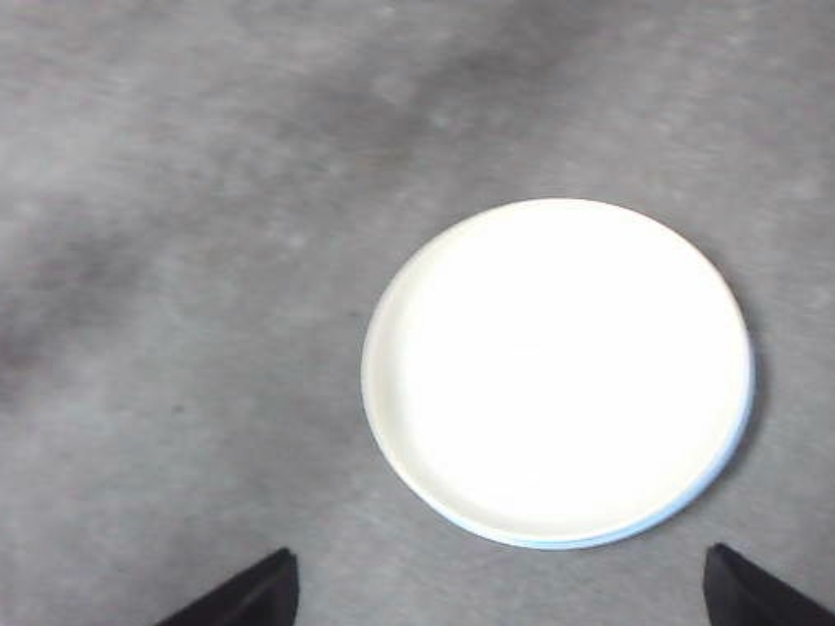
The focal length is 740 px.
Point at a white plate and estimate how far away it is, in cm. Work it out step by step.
Location: (557, 371)
Edges: (361, 374), (755, 374)
Apparent span = 755 - 361 = 394 px
Physical span ≈ 21.8 cm
Distance from the camera = focal length * physical span / apparent span = 740 * 21.8 / 394 = 40.9 cm
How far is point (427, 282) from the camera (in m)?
0.458
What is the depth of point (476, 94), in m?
0.539
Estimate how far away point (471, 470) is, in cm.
40.2
